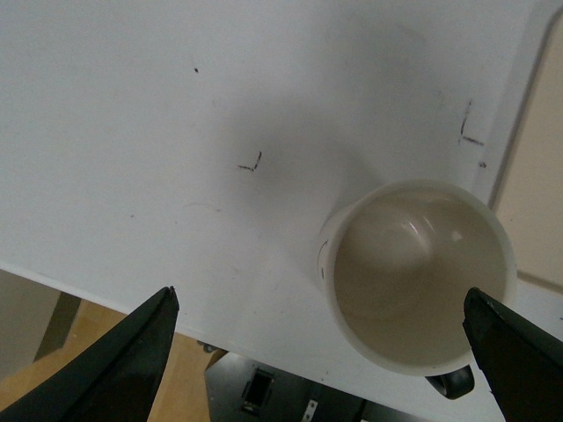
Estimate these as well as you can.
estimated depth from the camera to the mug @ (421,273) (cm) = 24.7
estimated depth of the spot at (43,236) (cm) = 24.4
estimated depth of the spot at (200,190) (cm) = 24.9
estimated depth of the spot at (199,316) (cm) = 24.3
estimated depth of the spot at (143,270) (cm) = 24.4
